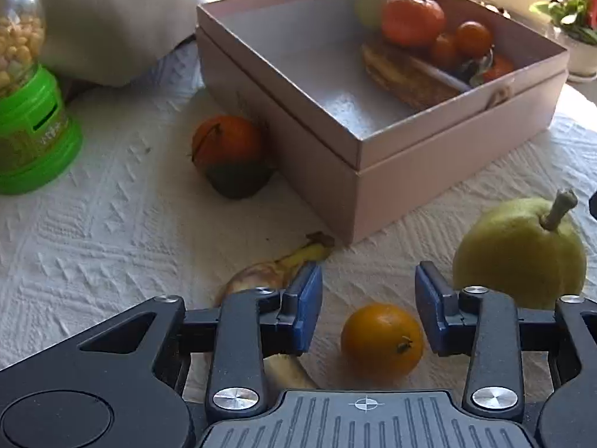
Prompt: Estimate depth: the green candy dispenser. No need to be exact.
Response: 20 cm, roughly.

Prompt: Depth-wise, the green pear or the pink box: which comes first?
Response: The green pear, by the look of it.

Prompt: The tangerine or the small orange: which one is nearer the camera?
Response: Looks like the small orange.

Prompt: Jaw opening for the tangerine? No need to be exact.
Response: My estimate is 5 cm.

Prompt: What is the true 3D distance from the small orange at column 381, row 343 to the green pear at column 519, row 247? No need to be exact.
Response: Best guess: 7 cm.

